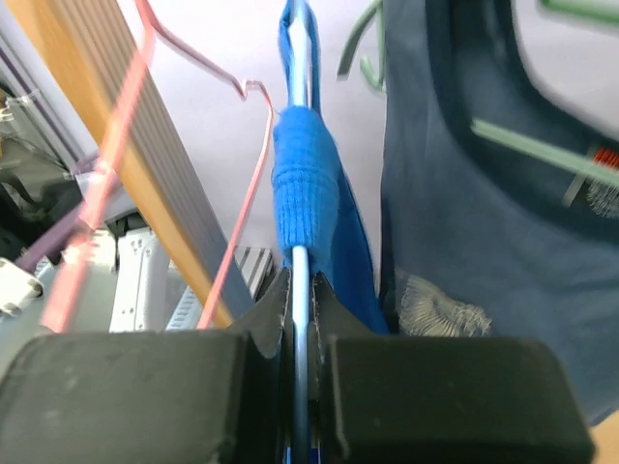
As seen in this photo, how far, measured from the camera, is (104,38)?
0.147 metres

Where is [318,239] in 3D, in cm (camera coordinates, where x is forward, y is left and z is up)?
(10.6, -0.2, -0.2)

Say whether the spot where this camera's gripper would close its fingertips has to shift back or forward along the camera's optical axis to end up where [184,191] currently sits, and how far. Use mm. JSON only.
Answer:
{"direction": "forward", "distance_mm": 59}

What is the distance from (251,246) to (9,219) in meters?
0.463

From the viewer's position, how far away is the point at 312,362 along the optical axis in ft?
0.266

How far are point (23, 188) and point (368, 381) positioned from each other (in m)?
0.336

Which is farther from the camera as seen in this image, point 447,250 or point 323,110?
point 323,110

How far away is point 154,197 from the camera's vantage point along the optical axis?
0.608ft

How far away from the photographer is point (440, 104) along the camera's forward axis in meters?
0.227

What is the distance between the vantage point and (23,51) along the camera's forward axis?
517 millimetres

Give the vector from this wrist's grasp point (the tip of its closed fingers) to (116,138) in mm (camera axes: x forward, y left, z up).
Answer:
(7, 78, 57)

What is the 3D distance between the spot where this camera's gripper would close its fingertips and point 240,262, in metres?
0.568

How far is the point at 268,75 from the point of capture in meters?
0.467

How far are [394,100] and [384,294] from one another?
0.535ft

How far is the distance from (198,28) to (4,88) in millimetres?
307

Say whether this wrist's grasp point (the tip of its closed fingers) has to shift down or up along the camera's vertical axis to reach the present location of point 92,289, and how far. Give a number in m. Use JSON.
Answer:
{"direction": "down", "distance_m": 0.088}

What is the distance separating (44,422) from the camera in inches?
1.17

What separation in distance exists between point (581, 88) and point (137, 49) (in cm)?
42.2

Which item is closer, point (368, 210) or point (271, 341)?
point (271, 341)

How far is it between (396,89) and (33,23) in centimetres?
18.8

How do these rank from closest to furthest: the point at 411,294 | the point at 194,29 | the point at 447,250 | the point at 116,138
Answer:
1. the point at 116,138
2. the point at 447,250
3. the point at 411,294
4. the point at 194,29

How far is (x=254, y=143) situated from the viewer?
0.543 meters

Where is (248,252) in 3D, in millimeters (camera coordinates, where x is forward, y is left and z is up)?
(716, 119, -40)

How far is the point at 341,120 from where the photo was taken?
1.575 feet

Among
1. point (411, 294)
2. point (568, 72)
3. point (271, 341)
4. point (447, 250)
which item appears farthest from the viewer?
point (568, 72)

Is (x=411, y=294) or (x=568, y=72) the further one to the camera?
(x=568, y=72)

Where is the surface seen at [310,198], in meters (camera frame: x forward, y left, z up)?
(0.107, 0.000, 0.009)
